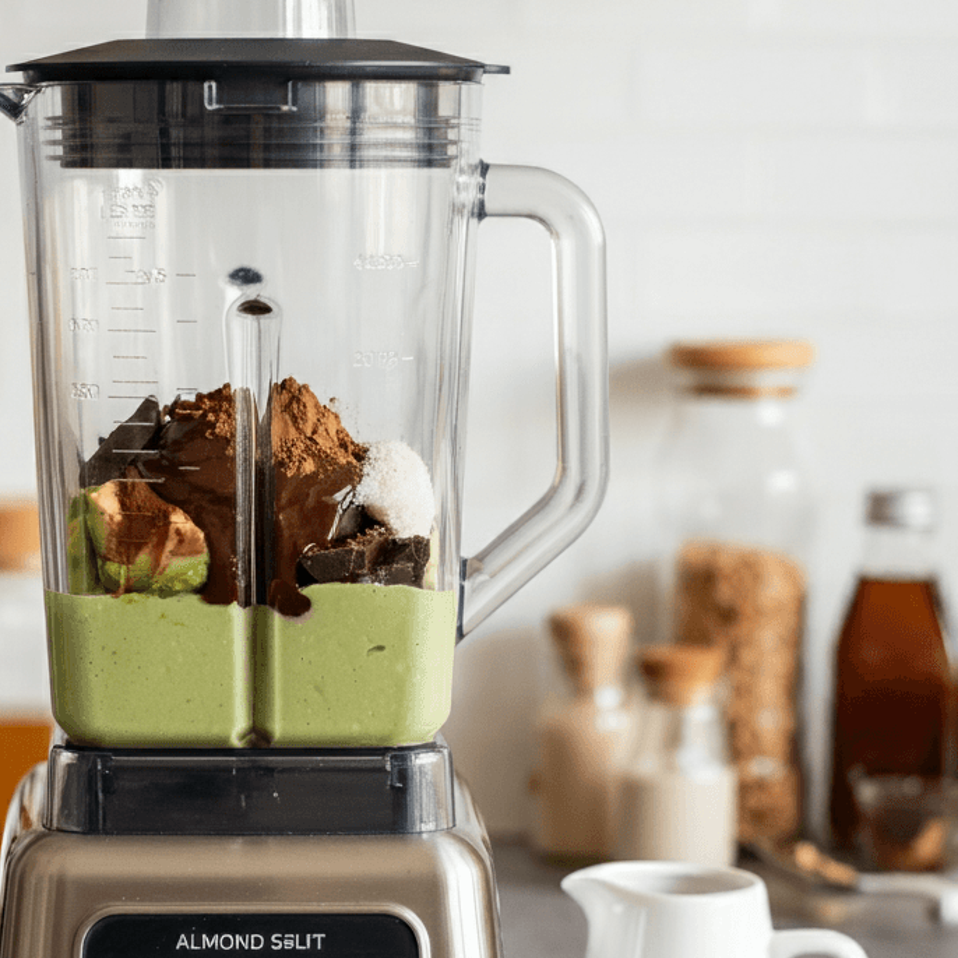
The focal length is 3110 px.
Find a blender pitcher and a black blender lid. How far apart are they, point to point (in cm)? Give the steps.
Blender pitcher: pixel (275, 360), depth ≈ 101.6 cm
Black blender lid: pixel (253, 63), depth ≈ 97.0 cm
Gap in the image plane ≈ 9.0 cm
Depth gap = 101.6 - 97.0 = 4.6 cm
Total distance = sqrt(gap in the image plane^2 + depth gap^2) = sqrt(9.0^2 + 4.6^2) = 10.1 cm
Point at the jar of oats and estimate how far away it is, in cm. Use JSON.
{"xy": [742, 555], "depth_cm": 146.5}
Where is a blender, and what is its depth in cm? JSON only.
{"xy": [266, 650], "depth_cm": 99.8}
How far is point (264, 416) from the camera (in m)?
1.008
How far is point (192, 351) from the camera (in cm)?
101.4
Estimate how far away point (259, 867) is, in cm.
97.5
